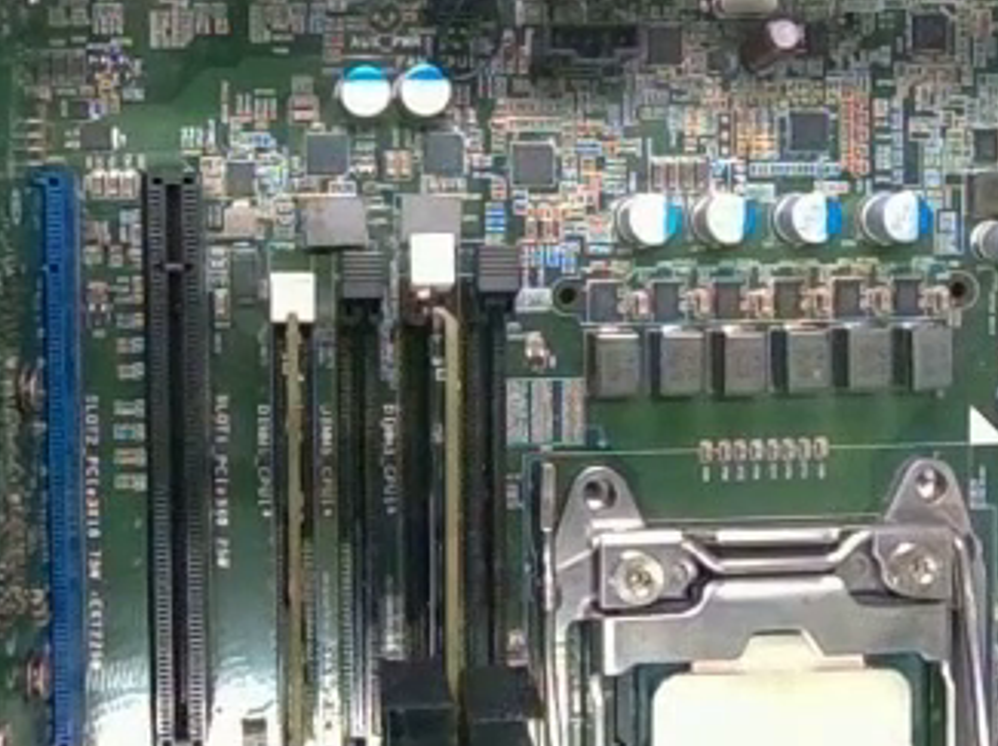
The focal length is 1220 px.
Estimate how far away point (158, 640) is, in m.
0.191
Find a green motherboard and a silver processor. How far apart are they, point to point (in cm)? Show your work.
Green motherboard: pixel (750, 84), depth ≈ 20.0 cm
Silver processor: pixel (781, 729), depth ≈ 19.4 cm
Offset across the image ≈ 10.4 cm
Depth offset = 20.0 - 19.4 = 0.6 cm
Total distance = √(offset across the image² + depth offset²) = √(10.4² + 0.6²) = 10.4 cm
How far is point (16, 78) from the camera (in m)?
0.168
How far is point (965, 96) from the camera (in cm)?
20.2
